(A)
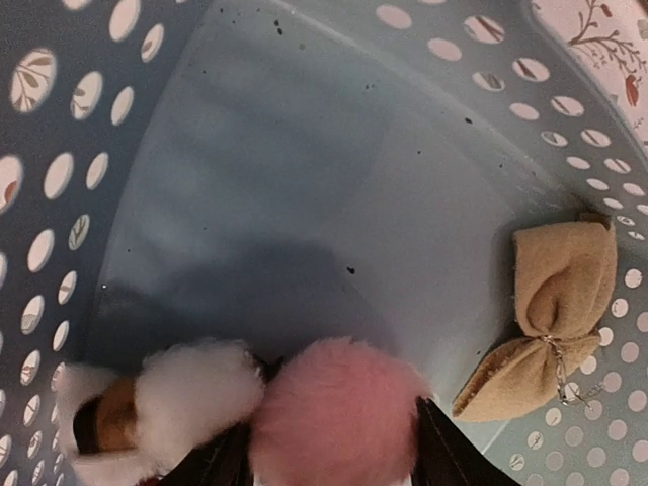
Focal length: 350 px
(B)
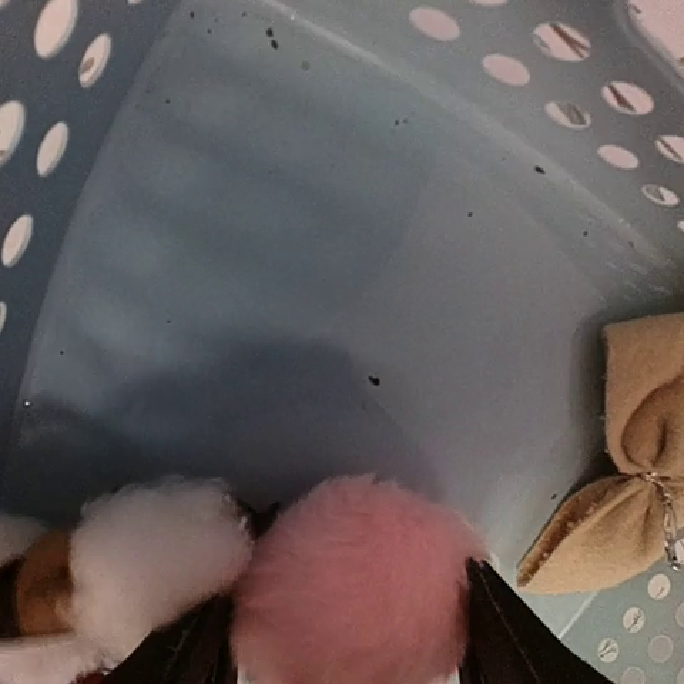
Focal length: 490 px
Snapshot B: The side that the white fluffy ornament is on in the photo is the left.
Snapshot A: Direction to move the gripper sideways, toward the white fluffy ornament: left.
